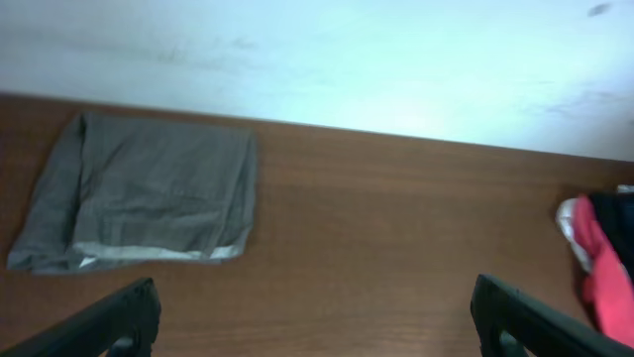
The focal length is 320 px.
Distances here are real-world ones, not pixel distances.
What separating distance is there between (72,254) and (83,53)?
318 mm

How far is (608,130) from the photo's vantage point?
2.506ft

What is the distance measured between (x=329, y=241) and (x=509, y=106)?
0.48m

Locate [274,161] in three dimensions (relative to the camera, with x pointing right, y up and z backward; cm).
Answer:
(-8.4, 3.5, -62.2)

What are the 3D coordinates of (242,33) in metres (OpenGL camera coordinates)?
(-0.120, 0.228, -0.501)

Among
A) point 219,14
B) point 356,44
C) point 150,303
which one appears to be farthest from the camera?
point 356,44

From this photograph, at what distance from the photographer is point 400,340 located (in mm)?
492

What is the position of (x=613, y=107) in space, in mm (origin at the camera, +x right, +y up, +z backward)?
(642, 156, -693)

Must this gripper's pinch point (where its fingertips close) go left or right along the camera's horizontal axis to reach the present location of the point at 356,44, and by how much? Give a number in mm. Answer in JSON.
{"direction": "right", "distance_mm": 63}

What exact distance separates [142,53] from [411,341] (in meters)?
0.63

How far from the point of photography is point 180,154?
0.55 m

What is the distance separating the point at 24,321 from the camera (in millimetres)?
404

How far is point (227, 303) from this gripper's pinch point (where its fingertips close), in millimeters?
422

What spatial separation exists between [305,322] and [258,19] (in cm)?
46.0

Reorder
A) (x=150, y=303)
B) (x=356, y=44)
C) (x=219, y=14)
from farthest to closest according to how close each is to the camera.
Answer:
(x=356, y=44)
(x=219, y=14)
(x=150, y=303)

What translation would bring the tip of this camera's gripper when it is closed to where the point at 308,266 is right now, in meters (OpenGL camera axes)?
(-0.015, -0.108, -0.430)

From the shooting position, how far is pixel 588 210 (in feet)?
2.27

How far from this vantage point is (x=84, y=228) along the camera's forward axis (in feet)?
1.43

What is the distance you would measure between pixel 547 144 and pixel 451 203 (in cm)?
35.3

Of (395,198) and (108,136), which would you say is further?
(395,198)

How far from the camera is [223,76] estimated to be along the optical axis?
1.867 ft

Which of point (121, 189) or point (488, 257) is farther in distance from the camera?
point (488, 257)

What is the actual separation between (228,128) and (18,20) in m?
0.33

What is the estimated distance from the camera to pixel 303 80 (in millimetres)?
587

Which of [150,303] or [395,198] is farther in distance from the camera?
[395,198]

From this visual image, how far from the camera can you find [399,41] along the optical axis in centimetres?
52.8

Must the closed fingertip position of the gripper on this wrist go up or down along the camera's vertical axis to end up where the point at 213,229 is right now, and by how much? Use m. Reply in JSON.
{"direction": "down", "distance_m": 0.043}
